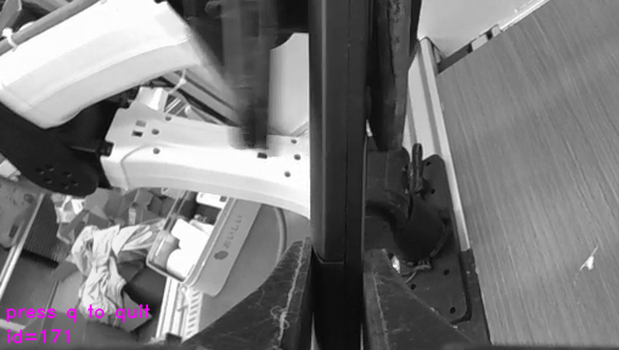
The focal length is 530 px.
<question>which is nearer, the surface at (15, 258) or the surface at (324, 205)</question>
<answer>the surface at (324, 205)</answer>
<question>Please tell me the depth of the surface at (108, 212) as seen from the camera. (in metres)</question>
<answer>2.92 m</answer>
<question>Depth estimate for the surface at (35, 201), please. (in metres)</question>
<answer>3.55 m</answer>
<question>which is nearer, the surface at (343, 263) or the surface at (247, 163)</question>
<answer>the surface at (343, 263)</answer>
